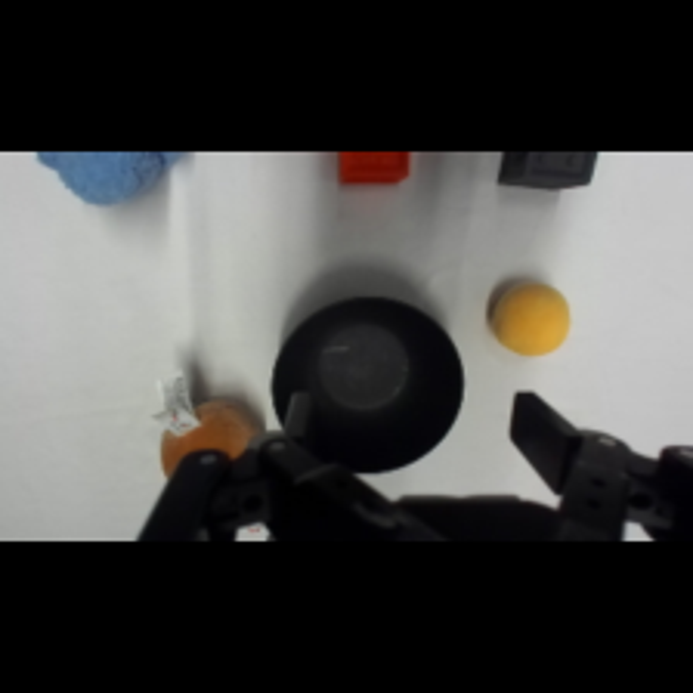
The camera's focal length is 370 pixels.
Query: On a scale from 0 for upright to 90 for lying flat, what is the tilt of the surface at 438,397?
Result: around 37°
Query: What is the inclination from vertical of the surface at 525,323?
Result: around 64°
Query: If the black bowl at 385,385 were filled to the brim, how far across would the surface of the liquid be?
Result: around 15.8 centimeters
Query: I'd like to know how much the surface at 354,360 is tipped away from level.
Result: around 0°
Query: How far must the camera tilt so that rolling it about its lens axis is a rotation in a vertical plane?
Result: around 75°
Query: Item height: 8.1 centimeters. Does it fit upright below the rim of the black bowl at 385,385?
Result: no
